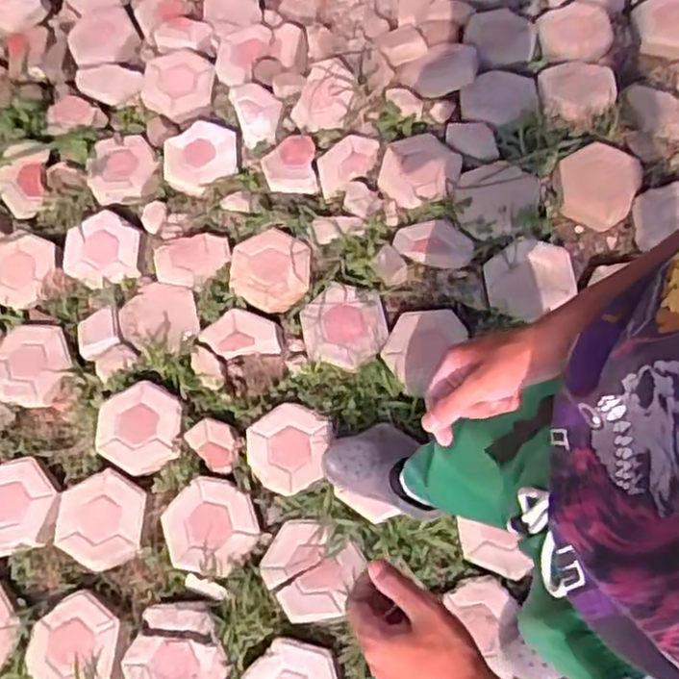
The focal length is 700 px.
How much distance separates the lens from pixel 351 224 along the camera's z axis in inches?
69.44

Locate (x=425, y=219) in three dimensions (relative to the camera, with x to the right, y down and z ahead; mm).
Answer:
(215, -299, 1745)

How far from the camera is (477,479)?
0.954 meters

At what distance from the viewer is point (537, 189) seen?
170.7 centimetres

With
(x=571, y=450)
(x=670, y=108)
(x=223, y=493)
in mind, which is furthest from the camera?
(x=670, y=108)

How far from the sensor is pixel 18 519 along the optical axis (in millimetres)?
1556

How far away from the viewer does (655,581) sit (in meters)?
0.343

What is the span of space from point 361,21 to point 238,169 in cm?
58.3

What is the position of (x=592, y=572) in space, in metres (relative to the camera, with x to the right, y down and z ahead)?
(0.144, 0.132, 0.397)

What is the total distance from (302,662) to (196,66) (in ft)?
5.186

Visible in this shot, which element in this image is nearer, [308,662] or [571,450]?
[571,450]

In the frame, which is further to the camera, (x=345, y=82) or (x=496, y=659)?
(x=345, y=82)

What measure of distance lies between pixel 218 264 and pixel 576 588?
1448mm

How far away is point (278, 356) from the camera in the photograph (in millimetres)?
1709

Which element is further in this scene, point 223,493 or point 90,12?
point 90,12

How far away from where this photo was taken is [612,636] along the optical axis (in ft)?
1.376

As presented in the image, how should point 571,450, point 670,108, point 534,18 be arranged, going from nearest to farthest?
point 571,450 → point 670,108 → point 534,18

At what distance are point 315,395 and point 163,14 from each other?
1.273 m

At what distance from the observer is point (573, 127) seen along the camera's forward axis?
1812 millimetres

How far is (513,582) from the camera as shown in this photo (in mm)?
1426

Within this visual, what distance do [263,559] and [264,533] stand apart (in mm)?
54

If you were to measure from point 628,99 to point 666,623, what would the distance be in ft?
5.916

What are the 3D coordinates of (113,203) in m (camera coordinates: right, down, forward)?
(-0.613, -0.370, 1.898)
